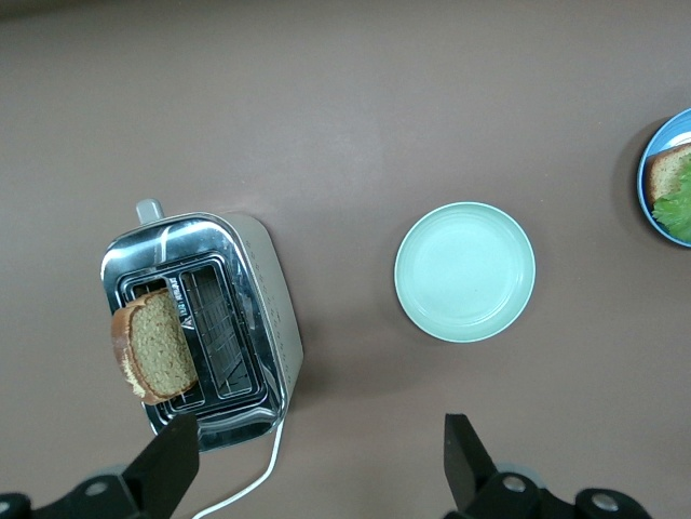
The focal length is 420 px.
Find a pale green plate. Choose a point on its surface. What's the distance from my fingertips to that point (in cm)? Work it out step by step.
Where the fingertips would meet: pixel (322, 422), depth ~ 16.4 cm
Pale green plate: pixel (464, 271), depth ~ 60.2 cm
Ahead = object depth - fingertip depth = 60.2 - 16.4 = 43.8 cm
Right of the fingertips ~ 17.7 cm
Down from the fingertips ~ -5.1 cm
Distance = sqrt(ahead**2 + right**2 + down**2) = sqrt(43.8**2 + 17.7**2 + (-5.1)**2) = 47.5 cm
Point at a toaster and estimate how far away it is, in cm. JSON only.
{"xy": [275, 314], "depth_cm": 47.7}
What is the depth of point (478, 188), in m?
0.594
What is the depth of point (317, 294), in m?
0.610
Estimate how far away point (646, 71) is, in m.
0.577
